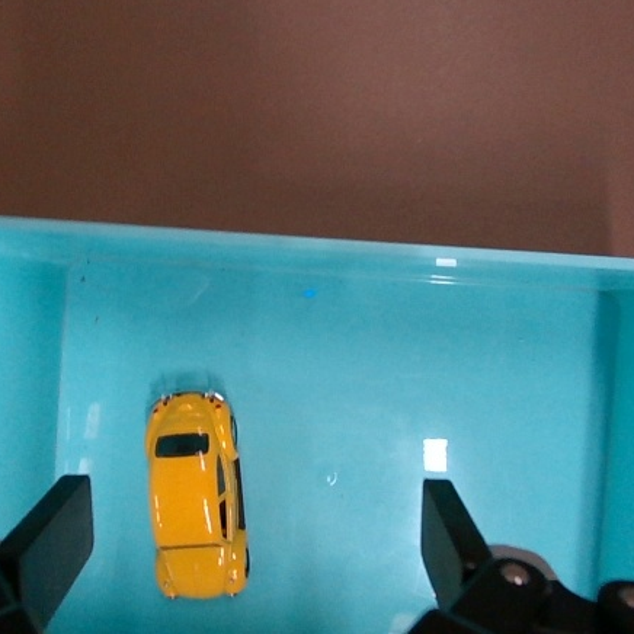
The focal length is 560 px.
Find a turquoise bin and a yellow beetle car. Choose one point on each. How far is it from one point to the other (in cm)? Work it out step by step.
Turquoise bin: at (580, 390), depth: about 29.8 cm
Yellow beetle car: at (197, 492), depth: about 27.8 cm
Offset in the image plane: about 20.6 cm
Depth offset = 29.8 - 27.8 = 2.0 cm
Straight-line distance = sqrt(offset in the image plane^2 + depth offset^2) = sqrt(20.6^2 + 2.0^2) = 20.7 cm
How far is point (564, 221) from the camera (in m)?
0.298
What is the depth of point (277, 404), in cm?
30.3
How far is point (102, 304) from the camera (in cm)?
30.5
